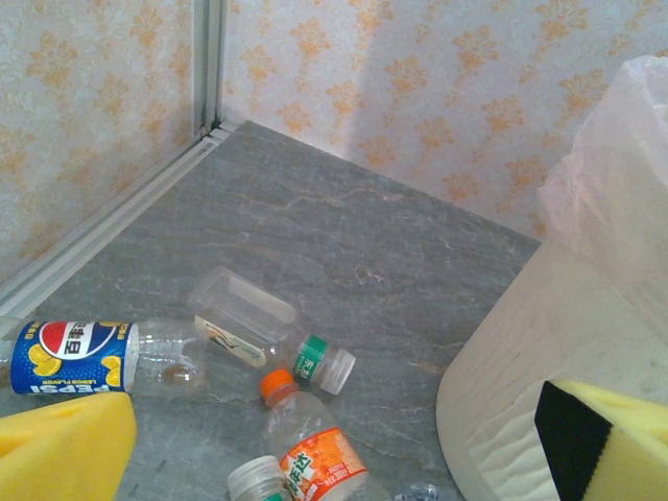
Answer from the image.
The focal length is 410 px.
Q1. Scanning the gripper right-to-left across the camera view, does it line up with the Pepsi bottle at (151, 357) after or before crossing where it is now?
A: after B: before
A1. A

Q2. If the orange-label bottle at (324, 459) stays put and the Pepsi bottle at (151, 357) is nudged so they separate, which way is the Pepsi bottle at (151, 357) nudged, right or left, as the camera sees it?
A: right B: left
A2. B

